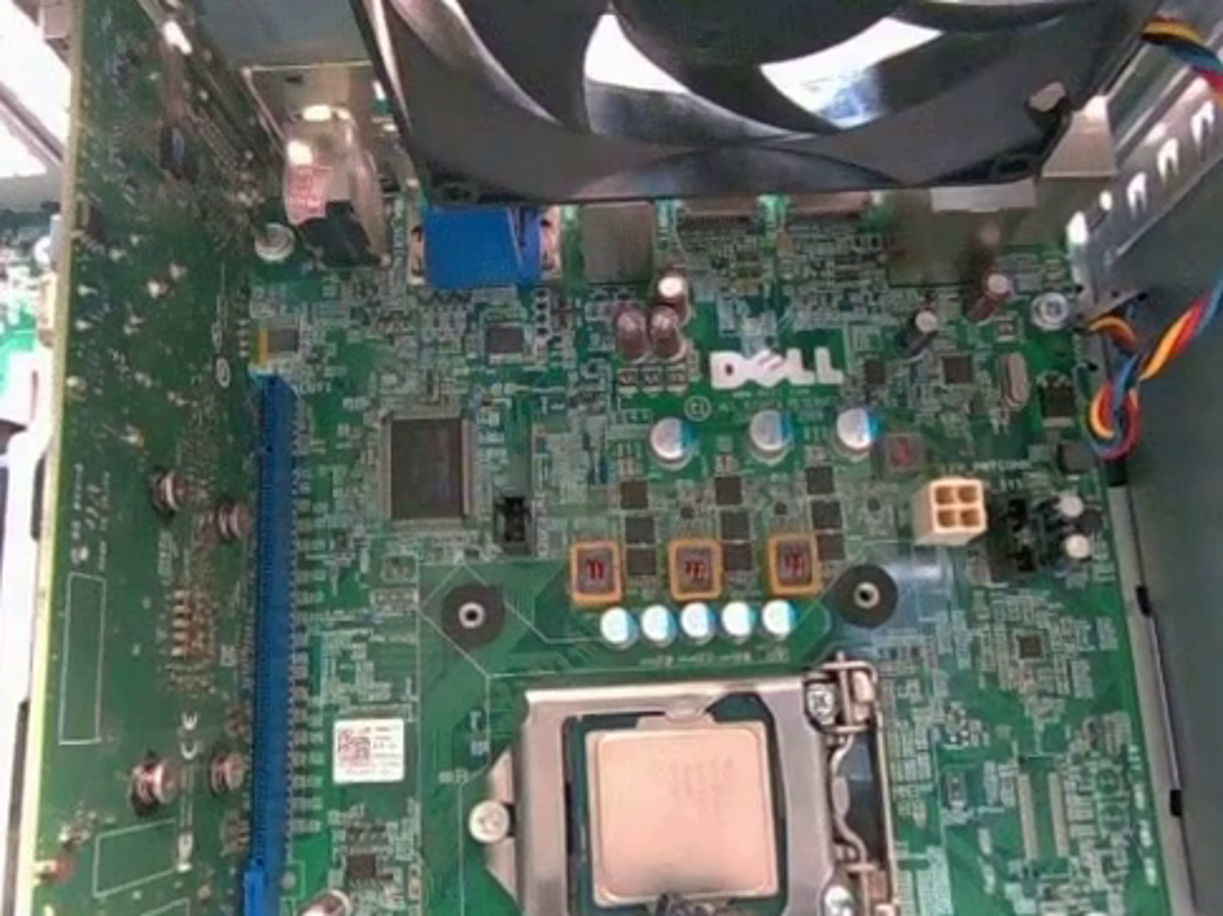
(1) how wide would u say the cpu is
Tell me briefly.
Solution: Around 0.032m across.
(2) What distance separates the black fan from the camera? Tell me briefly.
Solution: 0.116m, roughly.
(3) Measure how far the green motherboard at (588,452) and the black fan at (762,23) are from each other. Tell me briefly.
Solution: Looks like 0.095m.
